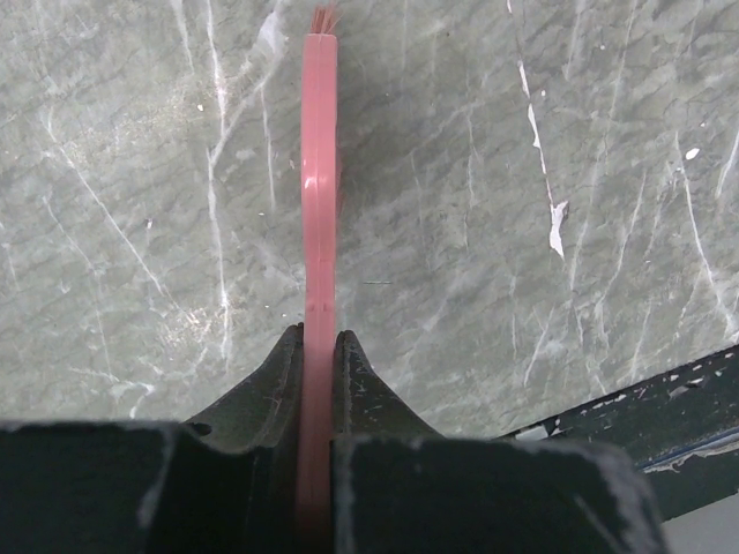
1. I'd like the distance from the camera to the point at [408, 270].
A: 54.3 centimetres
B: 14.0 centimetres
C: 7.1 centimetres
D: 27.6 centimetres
D: 27.6 centimetres
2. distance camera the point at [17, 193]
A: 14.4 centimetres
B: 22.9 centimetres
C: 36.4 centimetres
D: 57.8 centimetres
B: 22.9 centimetres
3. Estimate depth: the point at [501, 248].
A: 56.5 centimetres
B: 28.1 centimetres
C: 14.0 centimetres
B: 28.1 centimetres
